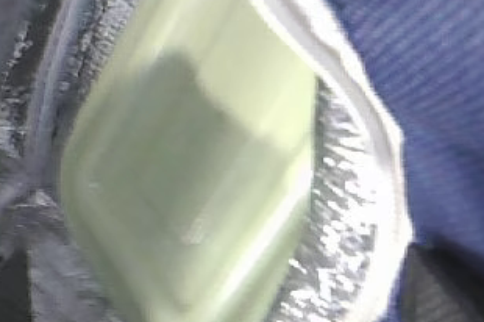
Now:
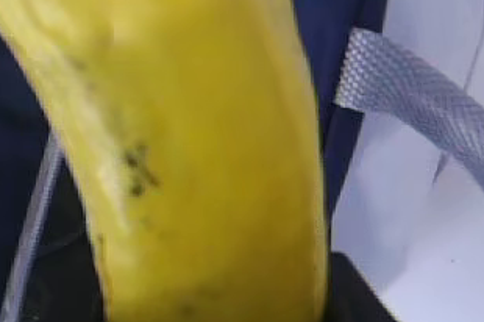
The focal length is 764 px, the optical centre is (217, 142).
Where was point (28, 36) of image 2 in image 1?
out of view
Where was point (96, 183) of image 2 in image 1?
moved
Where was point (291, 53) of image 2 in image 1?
moved
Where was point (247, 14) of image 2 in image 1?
moved
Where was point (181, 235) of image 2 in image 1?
out of view
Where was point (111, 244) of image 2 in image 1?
moved
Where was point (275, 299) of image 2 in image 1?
moved
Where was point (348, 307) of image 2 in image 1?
on the gripper
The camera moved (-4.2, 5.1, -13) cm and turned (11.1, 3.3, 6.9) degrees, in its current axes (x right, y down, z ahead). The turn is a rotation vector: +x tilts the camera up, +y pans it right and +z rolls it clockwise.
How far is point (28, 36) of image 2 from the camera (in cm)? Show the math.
Match in image 1: out of view, so can't triangulate
Estimated depth ≈ 8.0 cm
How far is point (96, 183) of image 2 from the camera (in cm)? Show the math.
Match in image 1: it moved, so can't triangulate
Estimated depth ≈ 8.5 cm
